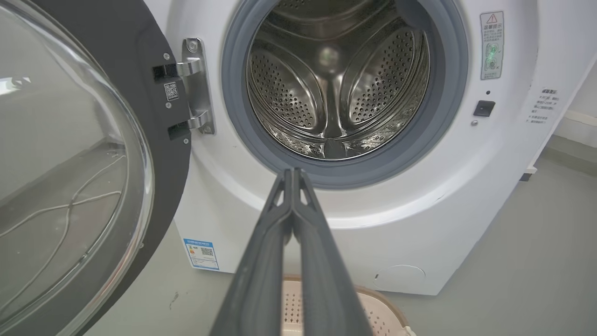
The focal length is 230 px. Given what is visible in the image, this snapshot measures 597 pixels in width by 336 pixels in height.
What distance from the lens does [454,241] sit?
0.437m

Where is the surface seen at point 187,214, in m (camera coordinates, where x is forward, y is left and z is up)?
(0.469, 0.221, -0.108)

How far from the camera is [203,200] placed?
0.442 m

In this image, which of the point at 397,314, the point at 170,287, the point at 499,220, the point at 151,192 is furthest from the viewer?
the point at 499,220

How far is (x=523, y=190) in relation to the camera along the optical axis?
0.921 meters

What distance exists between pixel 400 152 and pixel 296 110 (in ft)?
1.422

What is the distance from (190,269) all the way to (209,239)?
6.83 inches

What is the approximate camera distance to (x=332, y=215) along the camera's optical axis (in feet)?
1.490

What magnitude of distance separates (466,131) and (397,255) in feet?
0.918

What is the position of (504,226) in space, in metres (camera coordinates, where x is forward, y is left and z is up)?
(0.765, -0.718, -0.221)

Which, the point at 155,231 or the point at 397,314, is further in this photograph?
the point at 397,314

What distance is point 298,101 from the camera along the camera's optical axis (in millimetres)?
731

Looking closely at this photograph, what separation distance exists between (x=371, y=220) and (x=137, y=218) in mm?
373

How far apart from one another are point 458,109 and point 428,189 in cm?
14.2

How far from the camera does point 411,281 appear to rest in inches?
20.56

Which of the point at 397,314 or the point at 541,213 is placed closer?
the point at 397,314

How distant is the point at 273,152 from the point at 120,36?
0.248 meters

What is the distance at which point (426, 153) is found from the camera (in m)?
0.369

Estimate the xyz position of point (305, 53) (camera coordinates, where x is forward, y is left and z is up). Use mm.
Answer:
(647, -26, 304)

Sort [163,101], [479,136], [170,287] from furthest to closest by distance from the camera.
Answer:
[170,287] → [479,136] → [163,101]

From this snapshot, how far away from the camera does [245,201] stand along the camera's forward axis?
434 mm

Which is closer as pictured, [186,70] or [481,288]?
[186,70]

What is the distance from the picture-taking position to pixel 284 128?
0.769 meters
